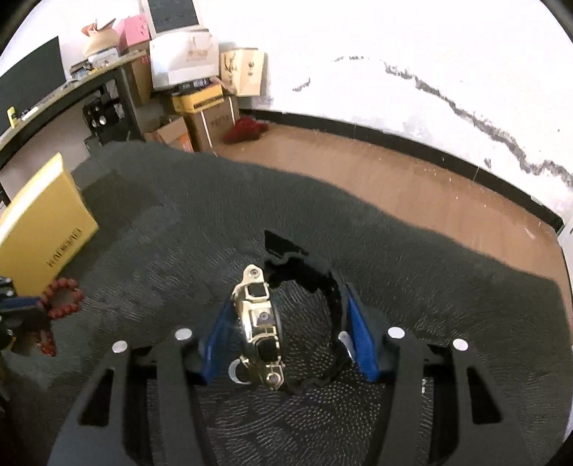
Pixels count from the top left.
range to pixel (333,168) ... 42.5 in
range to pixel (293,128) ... 56.7 in
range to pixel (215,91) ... 43.7 in
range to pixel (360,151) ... 46.8 in
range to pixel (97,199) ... 12.0 in
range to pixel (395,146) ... 45.7 in
